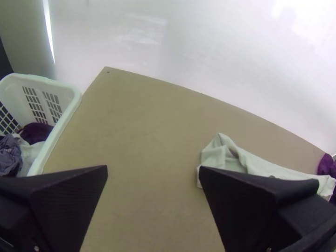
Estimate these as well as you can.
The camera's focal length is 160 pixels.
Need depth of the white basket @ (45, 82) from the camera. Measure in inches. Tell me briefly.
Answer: From the lens, the white basket @ (45, 82) is about 14.0 in away.
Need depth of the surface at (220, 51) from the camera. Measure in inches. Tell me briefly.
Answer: From the lens, the surface at (220, 51) is about 18.2 in away.
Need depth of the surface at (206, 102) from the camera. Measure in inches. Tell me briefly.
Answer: From the lens, the surface at (206, 102) is about 17.9 in away.
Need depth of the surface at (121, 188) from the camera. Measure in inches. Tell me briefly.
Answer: From the lens, the surface at (121, 188) is about 10.7 in away.
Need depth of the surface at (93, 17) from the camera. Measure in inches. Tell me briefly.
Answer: From the lens, the surface at (93, 17) is about 16.6 in away.
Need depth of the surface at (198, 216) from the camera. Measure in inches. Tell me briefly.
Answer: From the lens, the surface at (198, 216) is about 10.7 in away.
